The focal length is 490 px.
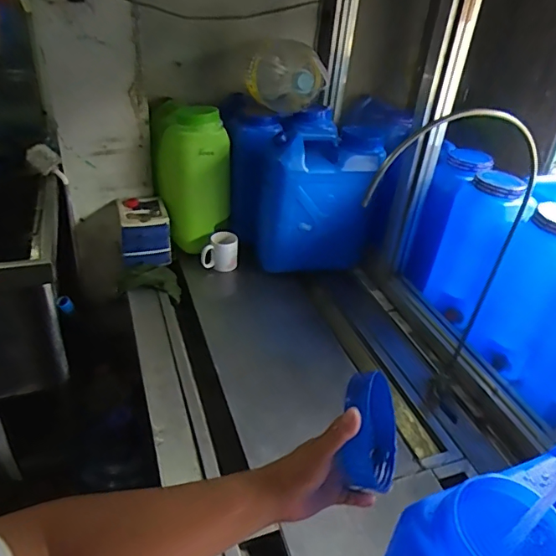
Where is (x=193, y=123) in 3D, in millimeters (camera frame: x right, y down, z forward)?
(-223, -410, 1293)

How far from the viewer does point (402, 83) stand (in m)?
1.586

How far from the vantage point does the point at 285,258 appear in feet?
4.533

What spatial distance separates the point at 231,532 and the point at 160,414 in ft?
2.043

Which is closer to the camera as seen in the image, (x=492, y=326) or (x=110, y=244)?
(x=492, y=326)

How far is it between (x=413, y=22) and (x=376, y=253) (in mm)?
720

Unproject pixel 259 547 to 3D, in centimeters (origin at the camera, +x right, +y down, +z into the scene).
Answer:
(-3.1, 46.8, 84.7)

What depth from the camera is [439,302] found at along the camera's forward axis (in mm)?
1298

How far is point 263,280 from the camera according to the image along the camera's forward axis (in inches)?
56.12

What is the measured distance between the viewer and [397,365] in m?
1.221

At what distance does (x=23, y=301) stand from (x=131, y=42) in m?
0.781

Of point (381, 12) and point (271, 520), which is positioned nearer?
point (271, 520)

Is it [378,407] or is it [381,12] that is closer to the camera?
[378,407]

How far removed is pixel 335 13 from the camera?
1411 millimetres

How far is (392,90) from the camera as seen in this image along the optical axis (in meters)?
1.610

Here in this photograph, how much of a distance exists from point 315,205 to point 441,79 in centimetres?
42.1

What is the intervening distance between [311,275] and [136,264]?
0.548 meters

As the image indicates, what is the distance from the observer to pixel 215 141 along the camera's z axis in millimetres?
1316

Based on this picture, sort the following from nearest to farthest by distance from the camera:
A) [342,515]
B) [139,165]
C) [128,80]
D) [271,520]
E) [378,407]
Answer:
[271,520], [378,407], [342,515], [128,80], [139,165]

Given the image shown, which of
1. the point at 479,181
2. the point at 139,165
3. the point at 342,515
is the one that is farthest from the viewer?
the point at 139,165

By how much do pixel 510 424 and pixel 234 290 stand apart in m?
0.786

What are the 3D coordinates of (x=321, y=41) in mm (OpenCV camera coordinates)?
(133, -714, 1469)

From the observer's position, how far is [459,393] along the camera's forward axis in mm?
1093
